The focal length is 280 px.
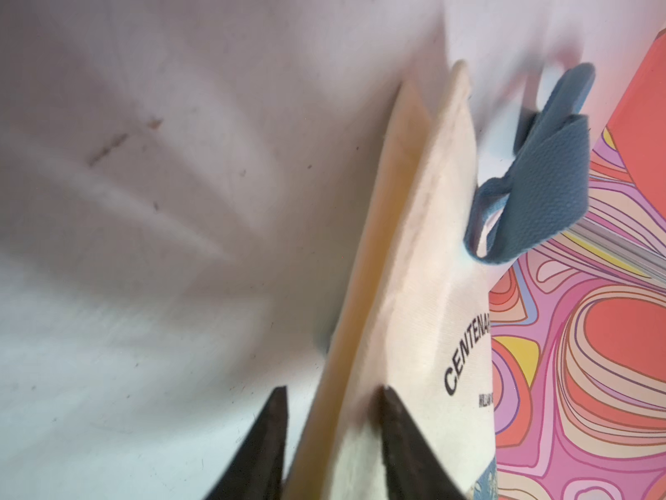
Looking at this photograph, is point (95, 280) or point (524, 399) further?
point (524, 399)

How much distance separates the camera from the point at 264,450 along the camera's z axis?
0.233 ft

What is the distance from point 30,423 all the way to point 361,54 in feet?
0.468

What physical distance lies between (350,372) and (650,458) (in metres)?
0.833

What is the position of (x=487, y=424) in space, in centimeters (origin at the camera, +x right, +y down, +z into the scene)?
(10.7, 11.4, 19.7)

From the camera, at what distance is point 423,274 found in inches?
4.19

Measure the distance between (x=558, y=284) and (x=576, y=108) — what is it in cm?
70.2

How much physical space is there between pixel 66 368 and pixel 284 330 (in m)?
0.090

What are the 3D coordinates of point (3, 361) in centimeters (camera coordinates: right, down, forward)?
(-8.3, 2.6, 7.0)

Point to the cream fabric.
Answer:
[418, 302]

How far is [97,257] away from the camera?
71 millimetres

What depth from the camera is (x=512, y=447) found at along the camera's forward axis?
0.620 metres

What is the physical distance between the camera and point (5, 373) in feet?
0.236

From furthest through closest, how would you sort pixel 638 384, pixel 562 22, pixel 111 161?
pixel 638 384, pixel 562 22, pixel 111 161

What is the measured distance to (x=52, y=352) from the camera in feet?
0.252

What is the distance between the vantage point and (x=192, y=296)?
9.9 cm

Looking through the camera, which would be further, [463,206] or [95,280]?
[463,206]

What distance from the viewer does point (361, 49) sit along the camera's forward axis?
0.267ft
